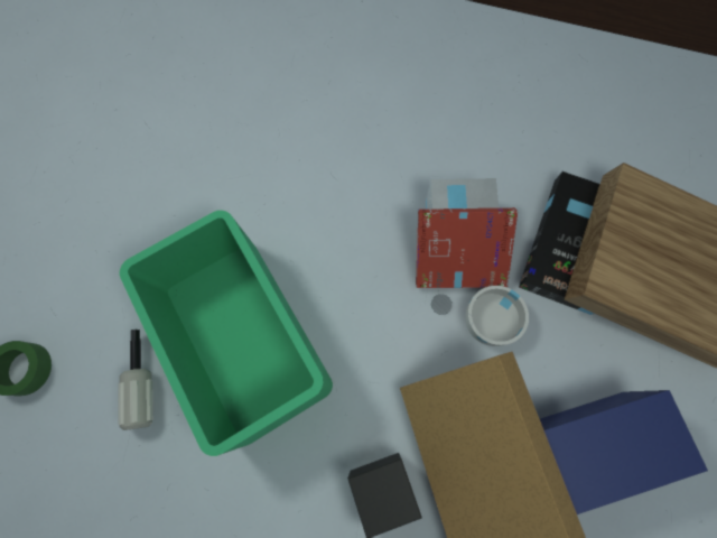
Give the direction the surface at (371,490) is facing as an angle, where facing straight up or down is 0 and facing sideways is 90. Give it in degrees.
approx. 0°
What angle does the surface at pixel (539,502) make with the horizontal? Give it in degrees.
approx. 45°
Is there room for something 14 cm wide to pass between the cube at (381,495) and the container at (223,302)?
no
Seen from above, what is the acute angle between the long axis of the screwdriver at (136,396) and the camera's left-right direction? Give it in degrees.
approx. 82°
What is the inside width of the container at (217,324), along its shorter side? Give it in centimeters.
approx. 9 cm
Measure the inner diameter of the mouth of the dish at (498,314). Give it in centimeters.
approx. 5 cm
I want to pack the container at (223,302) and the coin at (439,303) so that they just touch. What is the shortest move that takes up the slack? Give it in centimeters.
approx. 11 cm
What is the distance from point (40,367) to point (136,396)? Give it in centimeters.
approx. 10 cm
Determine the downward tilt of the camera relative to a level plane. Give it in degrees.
approx. 74°
